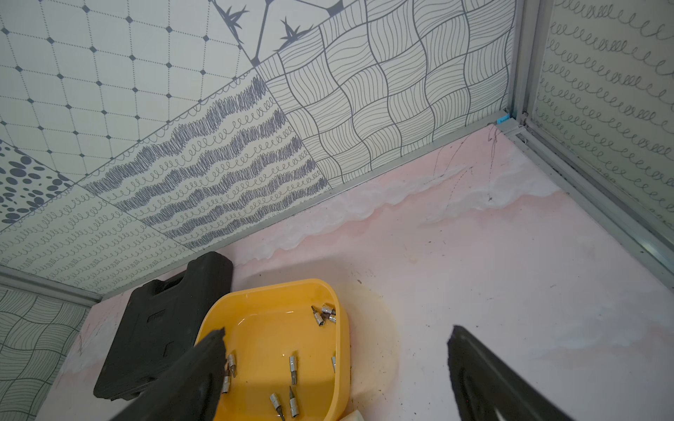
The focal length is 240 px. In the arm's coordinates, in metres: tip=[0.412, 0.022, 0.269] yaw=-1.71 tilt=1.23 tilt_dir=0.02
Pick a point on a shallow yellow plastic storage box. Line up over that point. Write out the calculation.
Shallow yellow plastic storage box: pixel (265, 318)
Going straight down, the gripper lands at: (427, 401)
Gap right in the image ≈ -0.240 m
Gap up in the image ≈ 0.112 m
Image right, in the arm's axes = (cos(yaw), sin(yaw)) = (cos(-1.71), sin(-1.71)) = (-0.139, -0.990)
Image up, in the arm's axes = (-sin(yaw), cos(yaw)) = (0.990, -0.139)
Move = gap right × image right + gap up × image up = -0.240 × (-0.139, -0.990) + 0.112 × (0.990, -0.139) = (0.144, 0.222) m
New position = tip + move = (0.412, 0.022) + (0.144, 0.222) = (0.556, 0.244) m
Length of the move = √(0.144² + 0.222²) = 0.265 m
Already lined up (within 0.02 m)? 0.265 ≥ 0.02, so no
